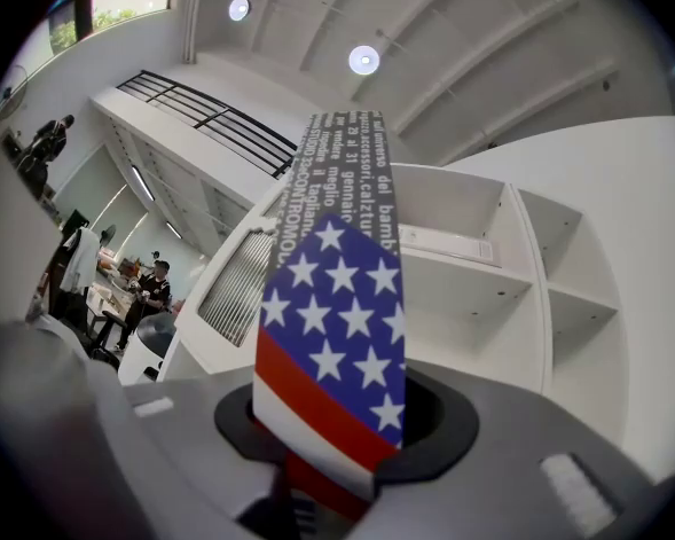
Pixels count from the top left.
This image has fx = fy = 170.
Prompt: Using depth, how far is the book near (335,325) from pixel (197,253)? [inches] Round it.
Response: around 262 in

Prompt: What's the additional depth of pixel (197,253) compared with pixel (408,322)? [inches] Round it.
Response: around 173 in

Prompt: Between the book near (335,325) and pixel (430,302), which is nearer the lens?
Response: the book near (335,325)

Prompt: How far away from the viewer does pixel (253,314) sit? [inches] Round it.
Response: around 11 in

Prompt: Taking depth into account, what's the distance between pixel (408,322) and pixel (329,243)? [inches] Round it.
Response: around 18 in

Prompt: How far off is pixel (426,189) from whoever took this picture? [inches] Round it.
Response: around 18 in

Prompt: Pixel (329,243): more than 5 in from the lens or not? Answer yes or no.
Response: no

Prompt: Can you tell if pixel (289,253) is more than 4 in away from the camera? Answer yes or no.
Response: no

